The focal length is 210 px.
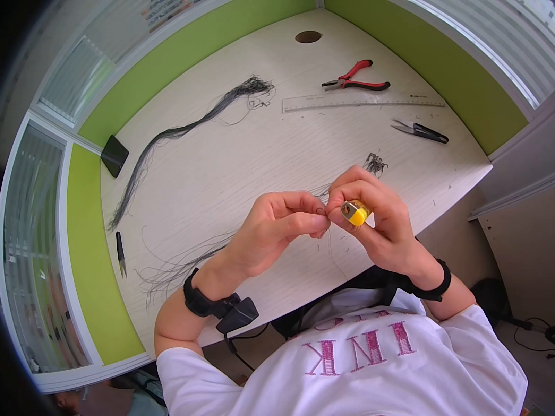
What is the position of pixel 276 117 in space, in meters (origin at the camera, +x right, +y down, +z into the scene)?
(-0.004, -0.155, 0.343)

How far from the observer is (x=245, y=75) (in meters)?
0.387

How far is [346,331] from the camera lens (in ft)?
0.763

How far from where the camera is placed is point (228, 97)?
378 millimetres

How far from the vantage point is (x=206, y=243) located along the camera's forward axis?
0.330 metres

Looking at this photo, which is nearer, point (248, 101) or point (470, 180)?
point (470, 180)

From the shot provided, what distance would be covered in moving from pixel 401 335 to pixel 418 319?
0.044 m

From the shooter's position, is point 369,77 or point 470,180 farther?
point 369,77

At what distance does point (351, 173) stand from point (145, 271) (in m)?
0.406

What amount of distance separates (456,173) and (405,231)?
206 mm

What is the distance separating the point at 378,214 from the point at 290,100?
0.271 m

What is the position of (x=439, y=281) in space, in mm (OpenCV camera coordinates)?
(196, 94, 196)

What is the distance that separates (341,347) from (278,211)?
0.185 metres

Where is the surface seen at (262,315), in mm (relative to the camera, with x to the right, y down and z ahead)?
(-26, 157, 285)

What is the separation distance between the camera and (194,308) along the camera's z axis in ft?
0.771

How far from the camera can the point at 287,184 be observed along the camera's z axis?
313mm

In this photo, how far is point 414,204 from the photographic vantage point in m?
0.260

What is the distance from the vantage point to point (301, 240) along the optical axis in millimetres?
293

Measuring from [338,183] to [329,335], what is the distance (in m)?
0.195

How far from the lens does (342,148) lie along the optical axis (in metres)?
0.303

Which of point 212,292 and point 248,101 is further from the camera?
point 248,101
